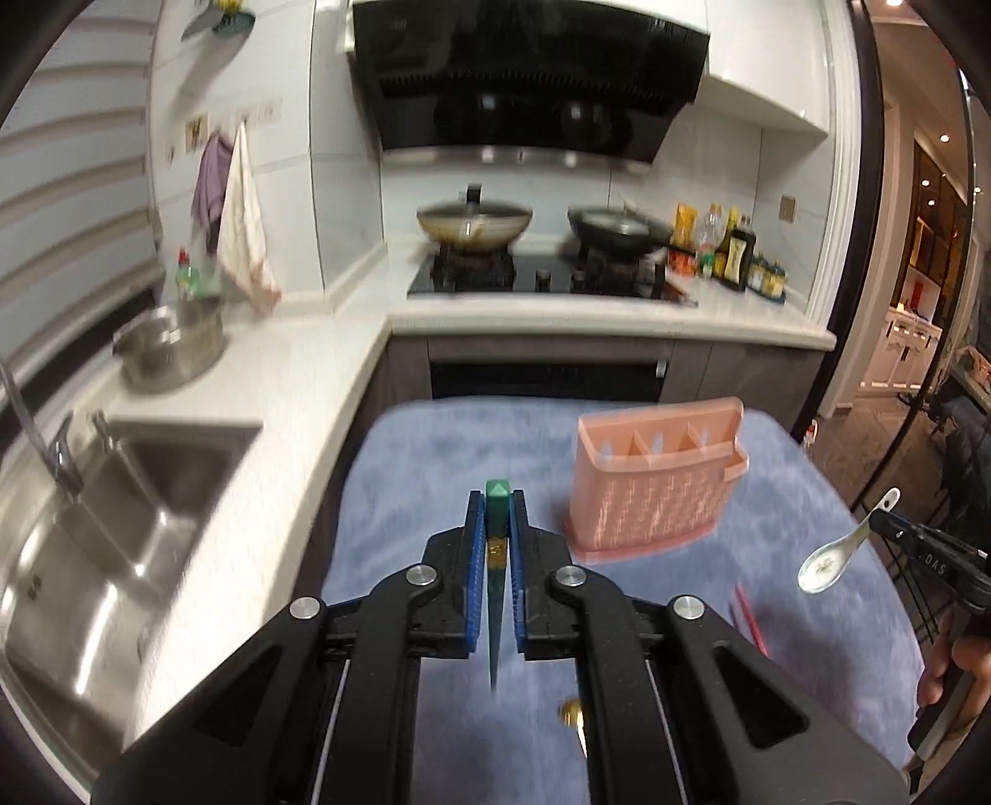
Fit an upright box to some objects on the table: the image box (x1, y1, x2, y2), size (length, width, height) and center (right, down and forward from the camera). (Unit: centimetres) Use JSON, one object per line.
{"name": "pink plastic utensil holder", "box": [566, 398, 749, 562], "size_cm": [19.9, 7.5, 14.1], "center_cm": [17.1, 8.6, 36.3]}

